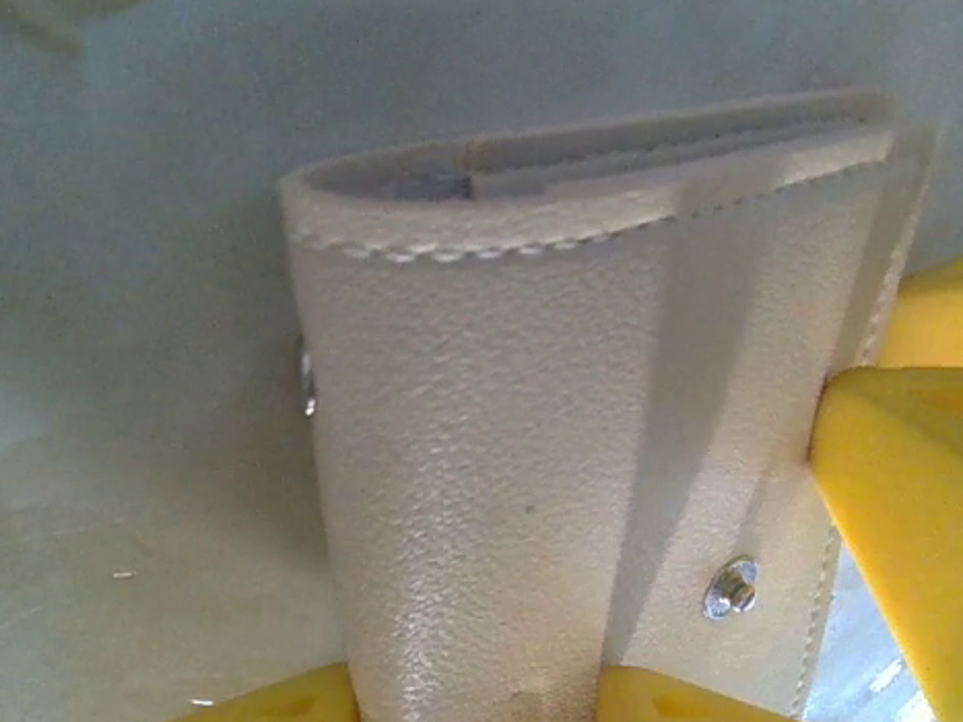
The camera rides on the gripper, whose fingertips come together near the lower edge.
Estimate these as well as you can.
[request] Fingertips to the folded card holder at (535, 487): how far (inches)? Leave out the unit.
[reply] 1.4
